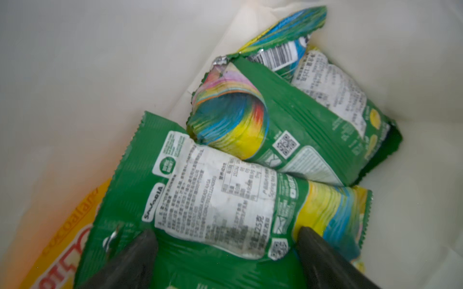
Before approaching the yellow-orange bag seen at (63,237), how far must I move horizontally and vertically to be lined up?
Answer:
left: 10.6 cm, then down: 1.1 cm
